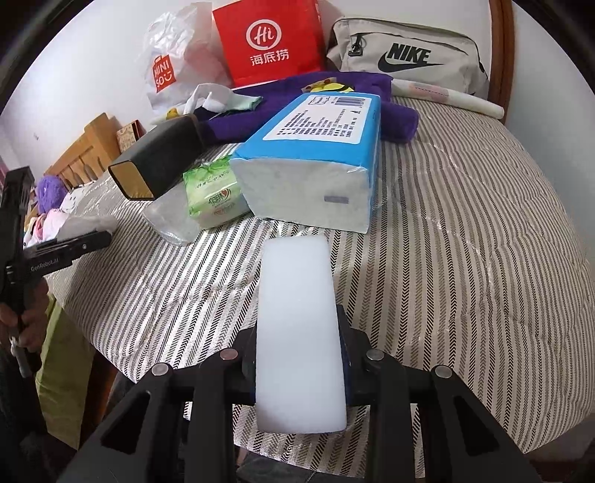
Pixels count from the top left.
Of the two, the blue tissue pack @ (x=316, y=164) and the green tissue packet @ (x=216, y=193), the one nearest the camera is the blue tissue pack.
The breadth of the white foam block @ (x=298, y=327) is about 3 centimeters.
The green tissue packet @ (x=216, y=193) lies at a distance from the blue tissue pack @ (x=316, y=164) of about 8 centimeters.
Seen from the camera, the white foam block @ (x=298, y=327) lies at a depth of 8 centimeters.
